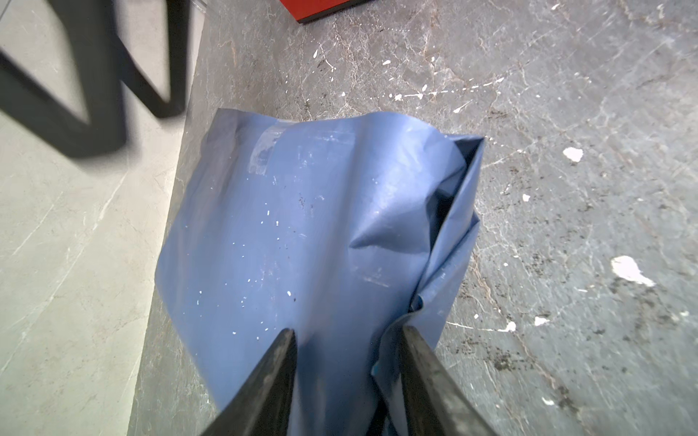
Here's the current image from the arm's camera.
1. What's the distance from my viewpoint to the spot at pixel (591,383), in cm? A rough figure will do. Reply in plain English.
The camera is separated from the spot at pixel (591,383) by 10 cm.
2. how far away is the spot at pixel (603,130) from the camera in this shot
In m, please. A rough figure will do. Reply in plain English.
The spot at pixel (603,130) sits 0.11 m from the camera.
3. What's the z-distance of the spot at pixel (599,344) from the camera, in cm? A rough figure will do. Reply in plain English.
Along the camera's viewing axis, the spot at pixel (599,344) is 10 cm out.
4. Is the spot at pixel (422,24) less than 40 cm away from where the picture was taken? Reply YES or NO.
YES
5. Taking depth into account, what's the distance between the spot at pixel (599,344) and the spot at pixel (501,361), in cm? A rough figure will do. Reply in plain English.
Going straight from the spot at pixel (599,344) to the spot at pixel (501,361) covers 4 cm.
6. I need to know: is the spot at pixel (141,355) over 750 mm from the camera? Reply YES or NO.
NO
